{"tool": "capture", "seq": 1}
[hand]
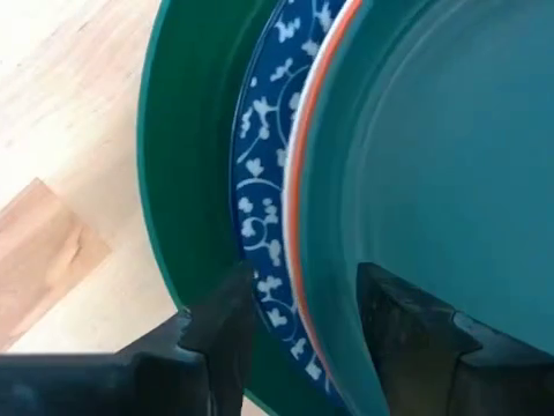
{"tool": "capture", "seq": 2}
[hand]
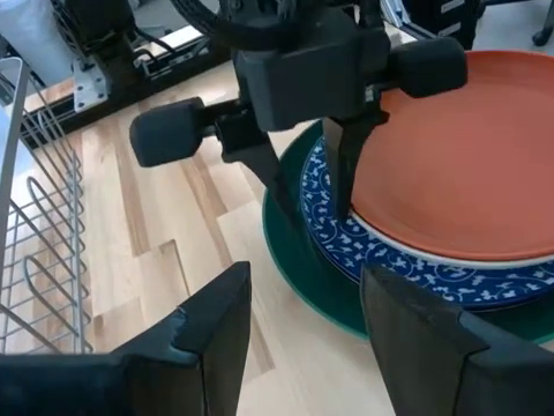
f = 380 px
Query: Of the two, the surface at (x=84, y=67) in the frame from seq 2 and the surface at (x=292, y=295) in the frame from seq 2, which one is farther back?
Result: The surface at (x=84, y=67) in the frame from seq 2.
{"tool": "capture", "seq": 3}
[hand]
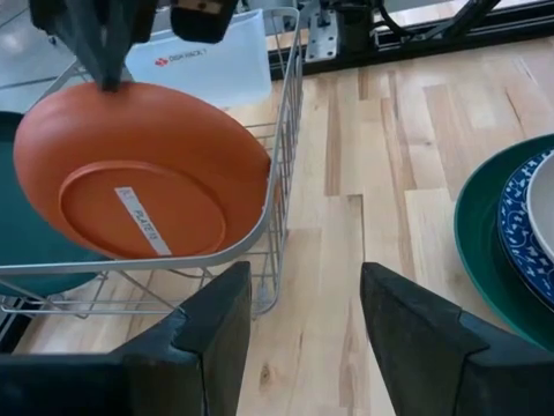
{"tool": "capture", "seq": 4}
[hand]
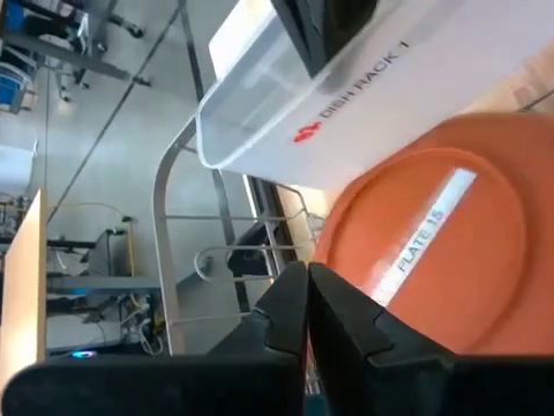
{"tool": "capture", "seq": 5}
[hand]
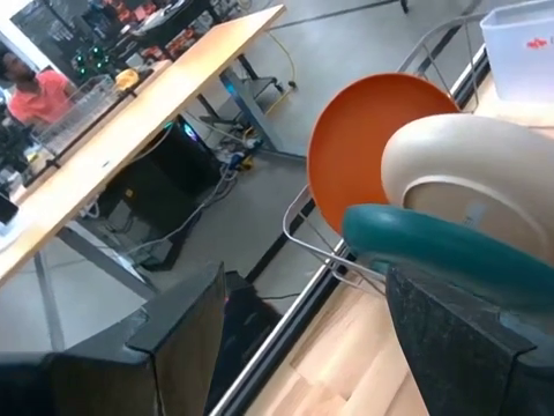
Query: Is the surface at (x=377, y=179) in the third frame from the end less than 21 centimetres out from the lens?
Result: No.
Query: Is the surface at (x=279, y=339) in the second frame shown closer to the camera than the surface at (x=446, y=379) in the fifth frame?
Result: No.
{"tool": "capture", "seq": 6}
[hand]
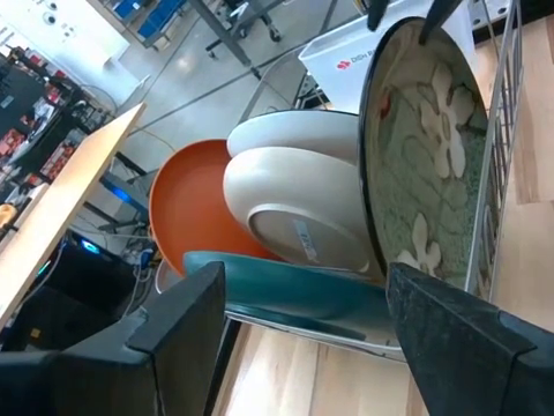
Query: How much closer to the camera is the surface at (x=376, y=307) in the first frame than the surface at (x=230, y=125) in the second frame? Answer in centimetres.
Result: 12.1 centimetres.
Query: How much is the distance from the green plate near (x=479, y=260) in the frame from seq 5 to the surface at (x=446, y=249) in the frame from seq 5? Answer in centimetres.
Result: 1.8 centimetres.
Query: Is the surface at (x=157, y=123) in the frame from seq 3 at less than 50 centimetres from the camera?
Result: Yes.
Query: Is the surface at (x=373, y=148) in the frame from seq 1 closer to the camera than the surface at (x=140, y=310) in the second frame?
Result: Yes.
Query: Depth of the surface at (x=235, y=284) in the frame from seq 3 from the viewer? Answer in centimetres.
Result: 8.7 centimetres.
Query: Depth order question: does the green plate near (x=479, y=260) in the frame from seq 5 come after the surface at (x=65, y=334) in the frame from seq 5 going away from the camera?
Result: No.
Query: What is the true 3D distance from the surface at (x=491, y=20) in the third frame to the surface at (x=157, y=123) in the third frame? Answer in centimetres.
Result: 57.3 centimetres.
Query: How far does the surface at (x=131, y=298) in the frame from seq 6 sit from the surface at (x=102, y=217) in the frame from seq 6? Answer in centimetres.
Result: 90.2 centimetres.
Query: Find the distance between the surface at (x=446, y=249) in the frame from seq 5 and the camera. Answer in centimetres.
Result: 22.3 centimetres.
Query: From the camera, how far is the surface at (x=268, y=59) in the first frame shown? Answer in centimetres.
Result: 11.8 centimetres.
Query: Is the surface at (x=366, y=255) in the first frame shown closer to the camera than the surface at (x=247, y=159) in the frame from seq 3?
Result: Yes.
